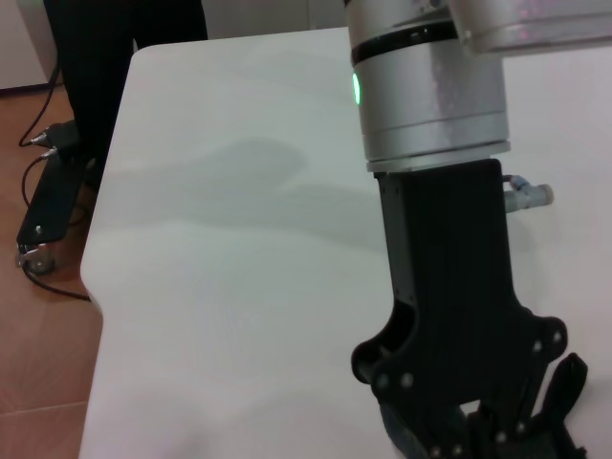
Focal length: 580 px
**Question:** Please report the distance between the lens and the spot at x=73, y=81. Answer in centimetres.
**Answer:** 129.5 centimetres

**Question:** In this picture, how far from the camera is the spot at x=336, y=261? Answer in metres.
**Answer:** 0.423 metres

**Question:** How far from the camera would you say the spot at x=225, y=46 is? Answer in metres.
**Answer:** 0.691 metres

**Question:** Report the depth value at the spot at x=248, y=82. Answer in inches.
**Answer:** 24.6 inches

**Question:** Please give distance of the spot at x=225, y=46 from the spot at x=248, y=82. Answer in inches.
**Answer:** 3.8 inches

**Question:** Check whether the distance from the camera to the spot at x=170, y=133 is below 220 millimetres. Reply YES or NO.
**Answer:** NO

